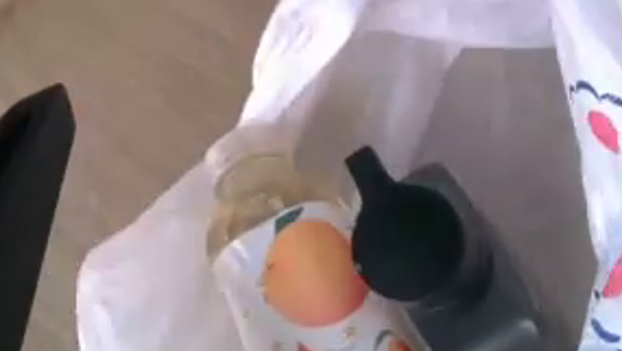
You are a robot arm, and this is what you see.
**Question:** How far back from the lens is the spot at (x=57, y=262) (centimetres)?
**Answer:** 41.8 centimetres

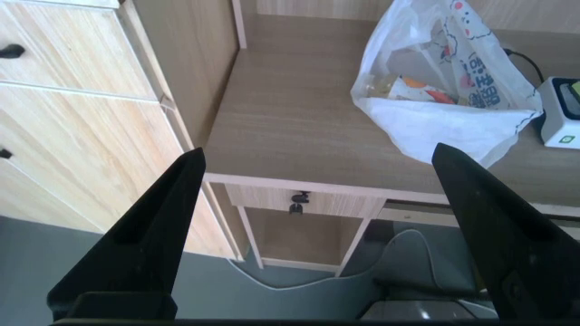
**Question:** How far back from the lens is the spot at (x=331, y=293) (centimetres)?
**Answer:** 102.0 centimetres

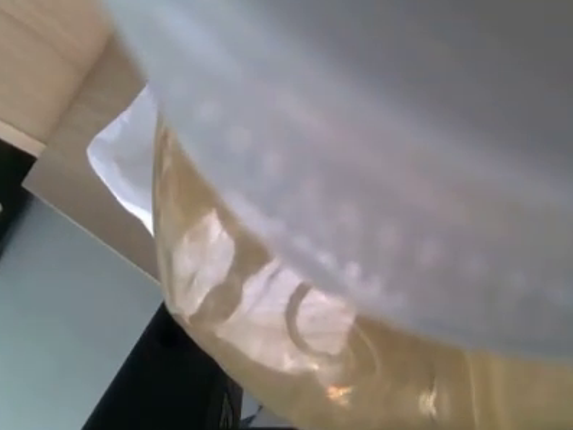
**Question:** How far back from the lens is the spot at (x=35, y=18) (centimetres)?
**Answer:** 62.7 centimetres

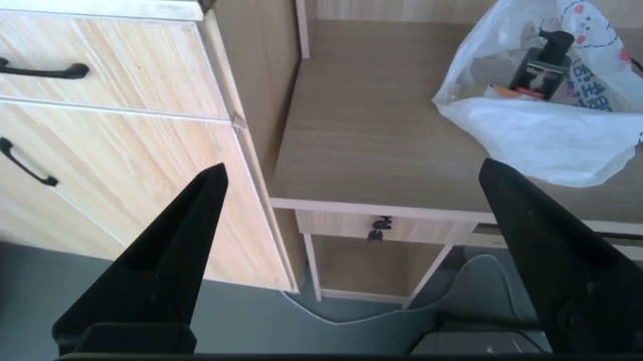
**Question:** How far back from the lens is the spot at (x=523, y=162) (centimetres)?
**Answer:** 43.7 centimetres

